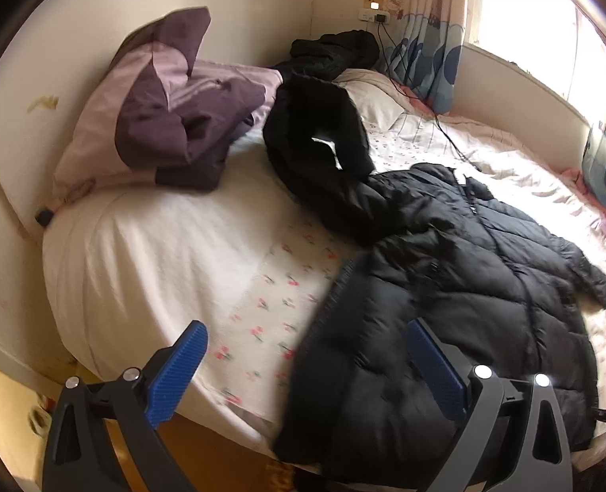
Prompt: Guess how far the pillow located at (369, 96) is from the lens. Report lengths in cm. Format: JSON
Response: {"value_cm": 67.4}

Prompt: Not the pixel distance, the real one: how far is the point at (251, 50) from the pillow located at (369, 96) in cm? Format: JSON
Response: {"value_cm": 42.3}

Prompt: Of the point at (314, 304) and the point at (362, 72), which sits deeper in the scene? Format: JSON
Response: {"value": "point at (362, 72)"}

